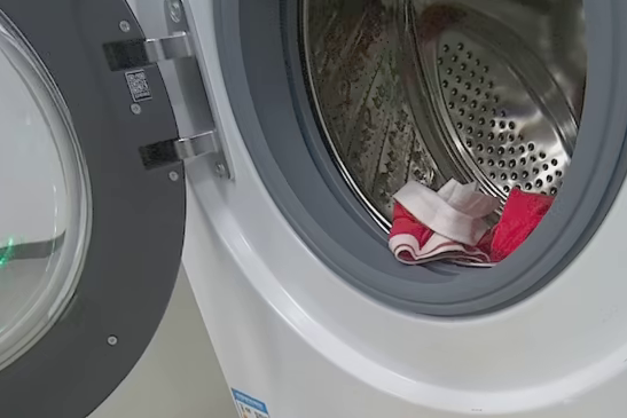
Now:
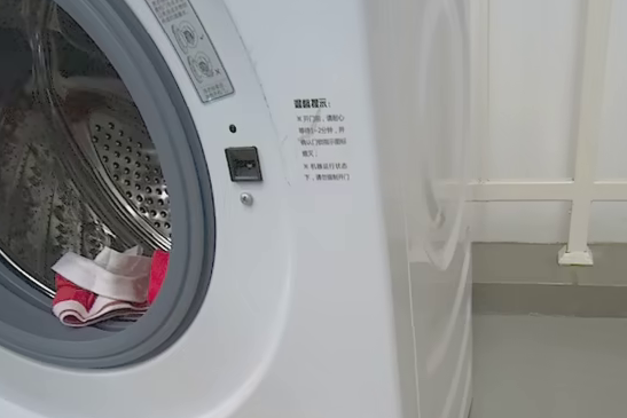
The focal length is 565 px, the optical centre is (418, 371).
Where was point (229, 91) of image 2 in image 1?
out of view
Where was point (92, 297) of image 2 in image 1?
[427, 233]
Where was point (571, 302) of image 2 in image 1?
out of view
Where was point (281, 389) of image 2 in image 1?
out of view
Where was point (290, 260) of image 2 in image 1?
out of view
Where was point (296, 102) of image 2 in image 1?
out of view
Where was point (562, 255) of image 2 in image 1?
out of view
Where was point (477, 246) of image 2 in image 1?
out of view
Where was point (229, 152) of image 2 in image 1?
out of view
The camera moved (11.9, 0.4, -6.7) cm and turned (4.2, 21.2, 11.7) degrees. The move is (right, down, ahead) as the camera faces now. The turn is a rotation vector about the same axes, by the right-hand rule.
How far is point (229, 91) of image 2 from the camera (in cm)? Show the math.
Same point in image 1: out of view, so can't triangulate
Depth by eye ≈ 34.5 cm
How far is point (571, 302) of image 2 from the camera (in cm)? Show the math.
Same point in image 1: out of view, so can't triangulate
Depth by eye ≈ 112.1 cm
